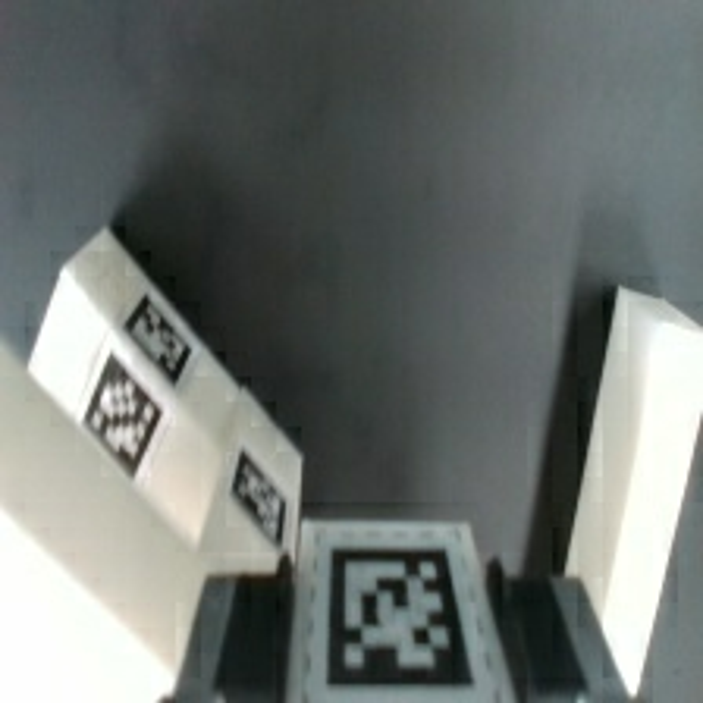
<question>i need the depth for the spot at pixel (17, 208)
I need it in centimeters.</question>
<answer>about 18.4 cm</answer>
<question>Tell me how far it is between the spot at pixel (224, 202) and the spot at pixel (472, 277). I need it in centimeters.</question>
<answer>about 9.8 cm</answer>
<question>The spot at pixel (685, 111) to the spot at pixel (425, 171), how far in centimeters?</question>
<answer>about 10.1 cm</answer>
<question>I want to know how far the spot at pixel (535, 255) is from the spot at pixel (17, 208). I need it in centimeters.</question>
<answer>about 19.7 cm</answer>
